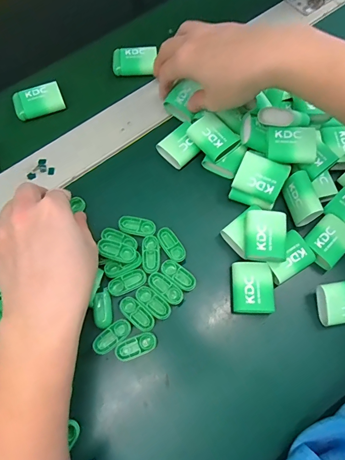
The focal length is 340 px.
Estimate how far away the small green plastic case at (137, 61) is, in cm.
38.9
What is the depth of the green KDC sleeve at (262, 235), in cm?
29.7
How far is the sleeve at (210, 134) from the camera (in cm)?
32.8
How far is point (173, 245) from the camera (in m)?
0.307
